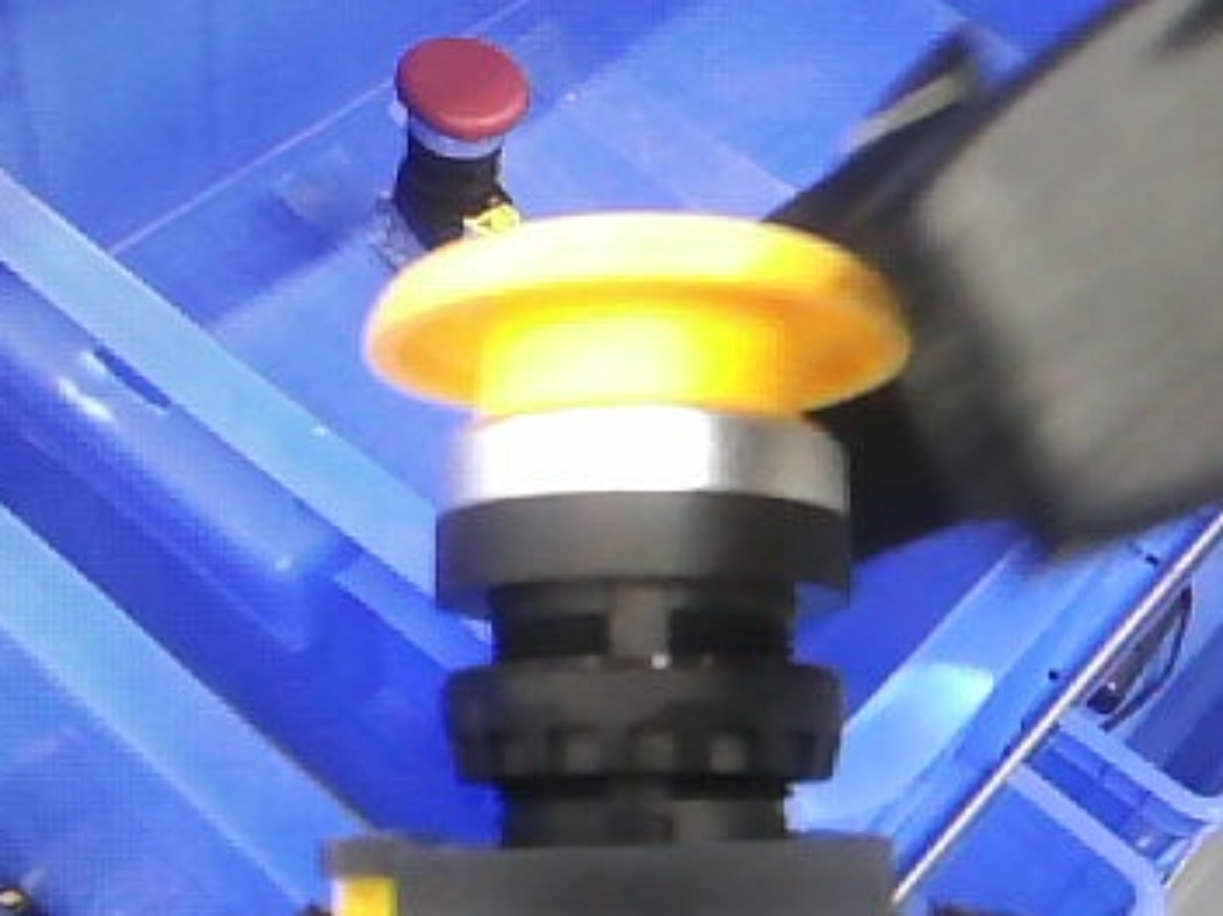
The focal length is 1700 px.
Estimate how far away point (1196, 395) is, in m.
0.093
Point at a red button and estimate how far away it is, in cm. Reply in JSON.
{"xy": [461, 85], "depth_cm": 49.4}
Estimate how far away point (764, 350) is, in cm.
11.6
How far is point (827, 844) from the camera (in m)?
0.112
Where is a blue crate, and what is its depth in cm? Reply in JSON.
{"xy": [81, 113], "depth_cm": 48.3}
